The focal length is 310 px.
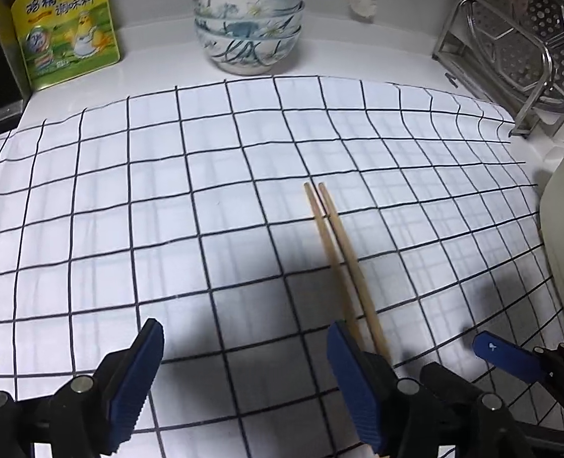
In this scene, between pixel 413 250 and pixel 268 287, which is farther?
pixel 413 250

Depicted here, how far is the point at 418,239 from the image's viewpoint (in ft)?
0.76

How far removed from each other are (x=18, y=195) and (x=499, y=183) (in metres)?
0.49

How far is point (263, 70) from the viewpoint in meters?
0.31

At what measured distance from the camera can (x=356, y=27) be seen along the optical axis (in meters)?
0.40

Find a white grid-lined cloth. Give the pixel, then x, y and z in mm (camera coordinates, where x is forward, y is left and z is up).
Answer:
(145, 190), at (212, 100, 29)

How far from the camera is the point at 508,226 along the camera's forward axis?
266 mm

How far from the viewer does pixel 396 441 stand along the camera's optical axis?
5.9 centimetres

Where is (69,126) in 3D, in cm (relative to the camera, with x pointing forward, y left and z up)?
(22.4, 19.2, 9.9)

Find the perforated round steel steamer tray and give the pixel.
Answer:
(559, 29)

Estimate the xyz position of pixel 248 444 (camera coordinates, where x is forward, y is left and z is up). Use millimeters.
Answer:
(138, 15, -116)

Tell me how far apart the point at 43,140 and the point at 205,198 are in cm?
17.5

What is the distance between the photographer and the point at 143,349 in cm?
8.8

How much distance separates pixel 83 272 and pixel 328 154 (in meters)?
0.21

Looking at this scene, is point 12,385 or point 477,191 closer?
point 12,385

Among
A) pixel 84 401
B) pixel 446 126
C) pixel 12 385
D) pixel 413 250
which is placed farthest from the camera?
pixel 446 126

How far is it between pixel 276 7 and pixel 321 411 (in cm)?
32.0

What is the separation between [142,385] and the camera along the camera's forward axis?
81 mm

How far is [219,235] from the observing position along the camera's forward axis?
202 mm

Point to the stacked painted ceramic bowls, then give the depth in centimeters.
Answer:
(246, 26), 24.3 centimeters
